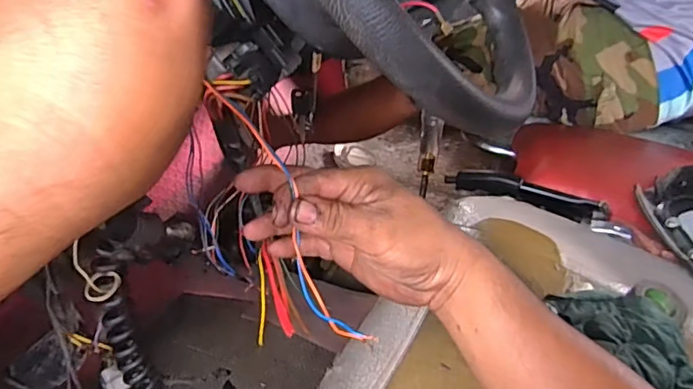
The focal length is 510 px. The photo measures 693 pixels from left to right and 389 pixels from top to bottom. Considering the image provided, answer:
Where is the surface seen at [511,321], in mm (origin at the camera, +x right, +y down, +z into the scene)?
(108, 83, 335)

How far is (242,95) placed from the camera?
0.401m

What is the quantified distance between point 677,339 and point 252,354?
1.934 feet

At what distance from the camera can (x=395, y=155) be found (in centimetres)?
148.3

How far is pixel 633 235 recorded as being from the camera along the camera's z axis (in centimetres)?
66.9

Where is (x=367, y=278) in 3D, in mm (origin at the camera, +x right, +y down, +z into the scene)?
(16, 64, 391)

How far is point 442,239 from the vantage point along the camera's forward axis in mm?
346

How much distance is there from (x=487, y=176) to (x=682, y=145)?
43.0 cm

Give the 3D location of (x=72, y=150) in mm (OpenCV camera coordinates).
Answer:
(-85, -14, 160)

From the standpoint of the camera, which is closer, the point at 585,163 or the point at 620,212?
the point at 620,212

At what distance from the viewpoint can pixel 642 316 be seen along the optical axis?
501mm

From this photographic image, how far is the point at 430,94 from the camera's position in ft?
0.847

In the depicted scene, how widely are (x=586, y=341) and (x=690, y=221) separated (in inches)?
16.27

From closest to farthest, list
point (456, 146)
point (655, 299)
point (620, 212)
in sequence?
point (655, 299), point (620, 212), point (456, 146)

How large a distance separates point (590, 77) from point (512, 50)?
0.466m

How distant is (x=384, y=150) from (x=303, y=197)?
1.169 m

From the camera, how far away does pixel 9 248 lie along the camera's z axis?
0.498 feet

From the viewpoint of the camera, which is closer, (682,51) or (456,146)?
(682,51)

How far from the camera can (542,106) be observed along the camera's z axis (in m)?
0.888

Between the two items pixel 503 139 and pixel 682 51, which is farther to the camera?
pixel 503 139

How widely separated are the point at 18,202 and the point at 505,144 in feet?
2.998

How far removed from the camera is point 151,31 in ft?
0.575

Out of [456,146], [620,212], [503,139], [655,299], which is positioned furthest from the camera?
[456,146]
